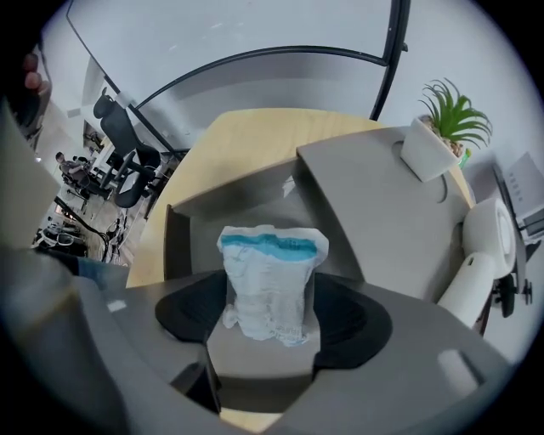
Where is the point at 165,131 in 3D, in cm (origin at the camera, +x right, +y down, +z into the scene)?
(-120.4, -94.4, 103.6)

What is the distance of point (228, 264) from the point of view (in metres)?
0.081

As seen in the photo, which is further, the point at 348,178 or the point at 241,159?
the point at 241,159

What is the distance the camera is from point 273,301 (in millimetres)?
73

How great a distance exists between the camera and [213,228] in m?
0.147

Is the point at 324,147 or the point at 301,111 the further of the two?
the point at 301,111

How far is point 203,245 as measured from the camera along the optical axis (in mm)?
142

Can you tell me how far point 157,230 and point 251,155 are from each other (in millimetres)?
213

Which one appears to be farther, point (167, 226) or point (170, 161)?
point (170, 161)

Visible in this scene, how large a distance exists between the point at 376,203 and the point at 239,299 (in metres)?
0.124

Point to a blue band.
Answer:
(272,246)

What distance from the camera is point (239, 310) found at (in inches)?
2.95

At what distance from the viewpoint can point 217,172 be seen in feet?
0.657

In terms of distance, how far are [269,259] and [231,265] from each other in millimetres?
26

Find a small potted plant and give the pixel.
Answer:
(443, 127)

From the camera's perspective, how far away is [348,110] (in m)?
0.517

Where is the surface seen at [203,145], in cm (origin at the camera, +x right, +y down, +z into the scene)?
(-15.1, -15.2, 24.2)

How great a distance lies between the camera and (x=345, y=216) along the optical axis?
87mm

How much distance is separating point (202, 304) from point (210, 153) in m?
0.254
